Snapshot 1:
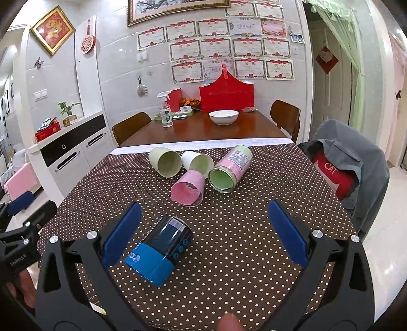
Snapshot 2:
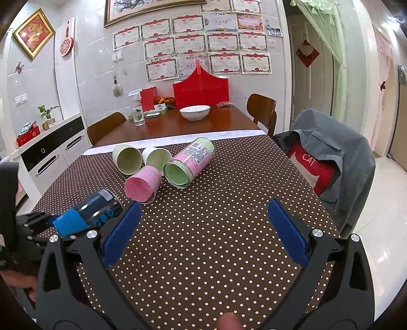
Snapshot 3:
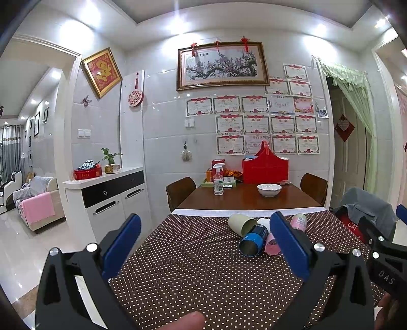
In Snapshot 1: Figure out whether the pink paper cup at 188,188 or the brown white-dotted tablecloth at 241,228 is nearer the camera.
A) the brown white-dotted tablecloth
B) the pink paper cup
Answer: A
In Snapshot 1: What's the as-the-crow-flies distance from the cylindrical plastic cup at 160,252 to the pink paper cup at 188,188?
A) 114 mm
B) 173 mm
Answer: B
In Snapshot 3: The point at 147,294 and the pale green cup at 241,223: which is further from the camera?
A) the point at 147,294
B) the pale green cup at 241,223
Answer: B
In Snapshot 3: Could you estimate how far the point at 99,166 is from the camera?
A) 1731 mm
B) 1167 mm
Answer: B
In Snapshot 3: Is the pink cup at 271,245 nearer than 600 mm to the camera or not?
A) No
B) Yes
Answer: B
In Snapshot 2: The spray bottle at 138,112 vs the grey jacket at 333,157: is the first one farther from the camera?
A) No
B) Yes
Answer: B
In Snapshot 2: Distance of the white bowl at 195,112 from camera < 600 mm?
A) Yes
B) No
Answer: B
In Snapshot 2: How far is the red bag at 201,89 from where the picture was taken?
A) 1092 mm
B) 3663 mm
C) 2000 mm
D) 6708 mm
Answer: A
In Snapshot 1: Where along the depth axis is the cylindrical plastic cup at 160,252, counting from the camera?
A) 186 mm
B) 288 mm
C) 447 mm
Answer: A
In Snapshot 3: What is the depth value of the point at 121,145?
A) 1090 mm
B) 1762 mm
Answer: B
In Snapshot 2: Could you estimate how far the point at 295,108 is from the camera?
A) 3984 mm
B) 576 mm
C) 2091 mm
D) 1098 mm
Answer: C
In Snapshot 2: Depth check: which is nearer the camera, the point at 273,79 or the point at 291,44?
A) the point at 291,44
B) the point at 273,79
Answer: B
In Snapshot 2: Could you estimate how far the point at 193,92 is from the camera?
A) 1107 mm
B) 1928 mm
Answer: A
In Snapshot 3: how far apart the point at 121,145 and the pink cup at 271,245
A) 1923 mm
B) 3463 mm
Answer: A
